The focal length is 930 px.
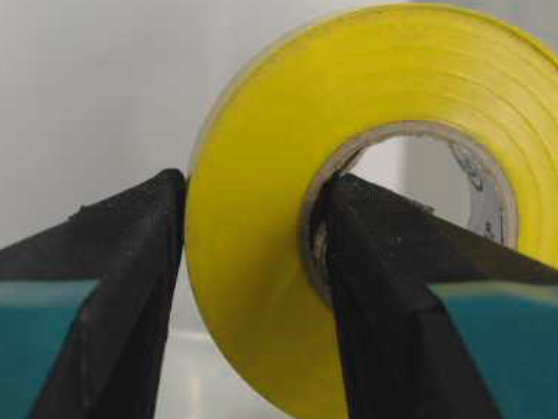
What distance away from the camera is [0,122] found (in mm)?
239

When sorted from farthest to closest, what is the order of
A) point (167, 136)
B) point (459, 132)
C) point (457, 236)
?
point (167, 136) → point (459, 132) → point (457, 236)

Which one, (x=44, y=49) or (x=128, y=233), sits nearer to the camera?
(x=128, y=233)

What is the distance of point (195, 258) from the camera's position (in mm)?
136

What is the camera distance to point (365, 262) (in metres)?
0.107

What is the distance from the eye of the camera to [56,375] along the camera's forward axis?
75 millimetres

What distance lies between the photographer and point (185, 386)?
0.234 metres

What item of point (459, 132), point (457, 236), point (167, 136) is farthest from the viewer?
point (167, 136)

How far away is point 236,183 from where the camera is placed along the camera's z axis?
0.440 ft

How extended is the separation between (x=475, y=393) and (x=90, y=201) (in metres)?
0.176

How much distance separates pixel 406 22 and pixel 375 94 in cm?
1.1

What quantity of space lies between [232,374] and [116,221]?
0.401 feet

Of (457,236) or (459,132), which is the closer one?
(457,236)

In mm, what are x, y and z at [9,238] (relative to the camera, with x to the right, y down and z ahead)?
(-69, 7, 237)

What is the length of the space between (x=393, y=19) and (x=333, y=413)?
0.193 feet

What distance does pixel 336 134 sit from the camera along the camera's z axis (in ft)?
0.439

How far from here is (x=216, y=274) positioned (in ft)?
0.447

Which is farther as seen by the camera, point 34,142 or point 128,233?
point 34,142

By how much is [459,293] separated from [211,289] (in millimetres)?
56

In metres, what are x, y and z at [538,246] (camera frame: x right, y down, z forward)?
(0.037, 0.005, 0.137)

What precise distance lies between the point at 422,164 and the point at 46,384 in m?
0.170

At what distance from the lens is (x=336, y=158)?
0.442 ft

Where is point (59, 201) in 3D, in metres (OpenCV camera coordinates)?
(-0.056, -0.002, 0.237)
